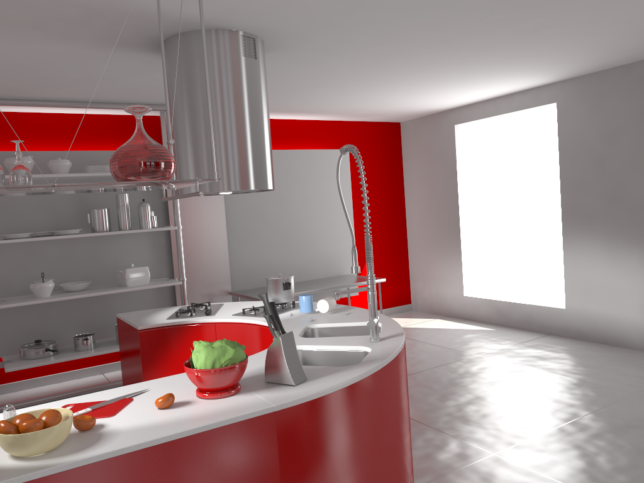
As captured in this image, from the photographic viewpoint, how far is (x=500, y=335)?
603 cm

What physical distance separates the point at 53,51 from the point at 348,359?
2.65m

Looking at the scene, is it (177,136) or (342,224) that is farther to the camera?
(342,224)

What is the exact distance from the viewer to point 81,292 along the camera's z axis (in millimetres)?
4847

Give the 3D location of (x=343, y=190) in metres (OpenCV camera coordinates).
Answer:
(0.26, -0.62, 6.79)

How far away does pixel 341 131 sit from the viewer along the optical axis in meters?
7.12

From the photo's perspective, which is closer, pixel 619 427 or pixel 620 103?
pixel 619 427

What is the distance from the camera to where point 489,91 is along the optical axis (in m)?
5.84

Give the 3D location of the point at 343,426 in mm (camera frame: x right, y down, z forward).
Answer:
(78, 665, 2010)

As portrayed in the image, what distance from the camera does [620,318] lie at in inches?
207

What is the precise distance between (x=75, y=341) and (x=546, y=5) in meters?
4.43

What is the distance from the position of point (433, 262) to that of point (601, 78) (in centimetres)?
302

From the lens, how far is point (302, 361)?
260cm

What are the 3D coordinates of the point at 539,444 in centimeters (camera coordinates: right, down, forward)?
(131, 122, 336)

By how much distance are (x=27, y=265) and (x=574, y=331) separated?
5296mm

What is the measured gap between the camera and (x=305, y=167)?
256 inches

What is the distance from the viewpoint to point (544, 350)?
5341 millimetres

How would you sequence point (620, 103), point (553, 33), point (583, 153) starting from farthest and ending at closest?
point (583, 153) > point (620, 103) > point (553, 33)

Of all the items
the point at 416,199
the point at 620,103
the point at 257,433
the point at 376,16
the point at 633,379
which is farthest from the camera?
the point at 416,199

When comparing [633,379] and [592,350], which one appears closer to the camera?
[633,379]

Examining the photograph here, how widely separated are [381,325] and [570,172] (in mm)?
3591

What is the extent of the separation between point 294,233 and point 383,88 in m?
1.99

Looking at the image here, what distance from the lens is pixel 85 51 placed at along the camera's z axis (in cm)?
353
